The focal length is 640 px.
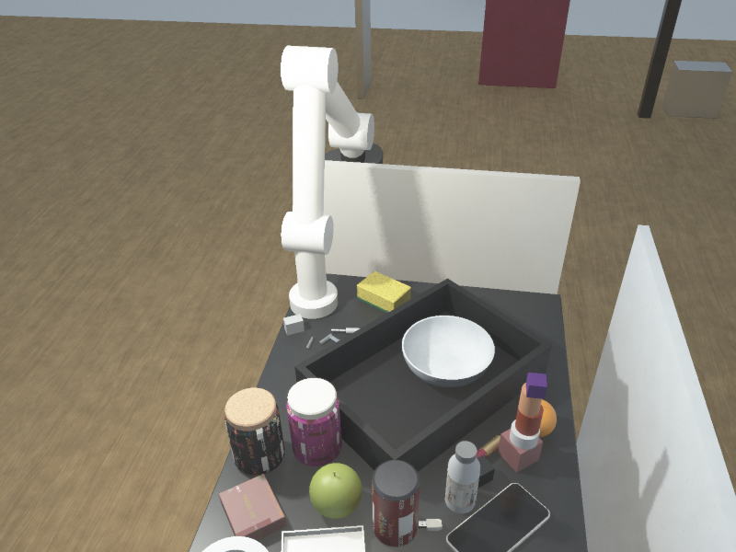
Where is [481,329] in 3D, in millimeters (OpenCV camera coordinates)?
(214, 101, 1210)

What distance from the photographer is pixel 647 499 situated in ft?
3.471

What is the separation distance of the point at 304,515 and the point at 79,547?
39.30 inches

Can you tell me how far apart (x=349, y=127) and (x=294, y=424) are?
62.8cm

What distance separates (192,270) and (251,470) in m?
1.702

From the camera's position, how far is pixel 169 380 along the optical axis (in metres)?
2.120

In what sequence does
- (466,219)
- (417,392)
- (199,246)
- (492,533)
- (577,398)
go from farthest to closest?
(199,246)
(577,398)
(466,219)
(417,392)
(492,533)

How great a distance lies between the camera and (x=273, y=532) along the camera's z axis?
952 millimetres

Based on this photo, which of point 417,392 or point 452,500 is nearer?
point 452,500

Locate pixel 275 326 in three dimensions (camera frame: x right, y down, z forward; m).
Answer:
(-0.334, 0.181, 2.325)

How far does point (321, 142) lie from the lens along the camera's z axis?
1182mm

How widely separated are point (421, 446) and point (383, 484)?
14.1cm

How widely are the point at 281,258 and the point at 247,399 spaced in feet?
5.534

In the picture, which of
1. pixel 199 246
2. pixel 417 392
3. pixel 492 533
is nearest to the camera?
pixel 492 533

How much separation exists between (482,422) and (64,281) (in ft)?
6.644

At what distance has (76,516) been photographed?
172.9 centimetres

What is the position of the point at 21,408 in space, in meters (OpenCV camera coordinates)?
(-1.094, 0.420, 2.033)

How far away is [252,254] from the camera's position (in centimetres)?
268.4

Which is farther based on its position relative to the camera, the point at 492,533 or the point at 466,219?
the point at 466,219

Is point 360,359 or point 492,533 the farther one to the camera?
point 360,359

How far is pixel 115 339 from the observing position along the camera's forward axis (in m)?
2.281

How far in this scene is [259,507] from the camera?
3.141 ft

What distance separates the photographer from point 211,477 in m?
1.821
